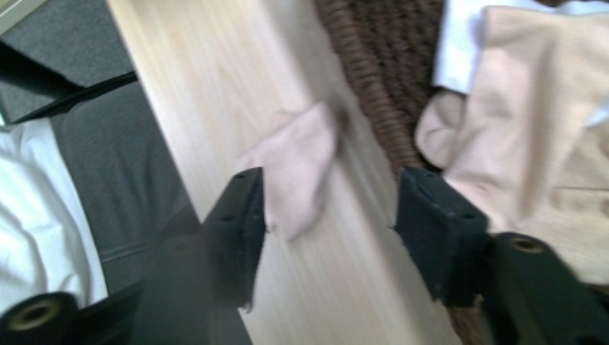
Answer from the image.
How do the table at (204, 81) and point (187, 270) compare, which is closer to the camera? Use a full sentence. Checking the table at (204, 81) against point (187, 270), the one with less depth is point (187, 270).
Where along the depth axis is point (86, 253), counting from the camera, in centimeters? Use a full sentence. Along the camera's viewing axis, point (86, 253) is 35 cm out.
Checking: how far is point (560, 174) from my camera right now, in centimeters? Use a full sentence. The distance between the lens and point (560, 174) is 21 cm.
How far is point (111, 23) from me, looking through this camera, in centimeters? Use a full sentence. Point (111, 23) lies at roughly 100 cm from the camera.
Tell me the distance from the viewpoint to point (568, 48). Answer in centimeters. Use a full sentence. From where the picture was taken, point (568, 48) is about 19 cm away.
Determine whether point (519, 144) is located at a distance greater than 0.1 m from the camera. Yes
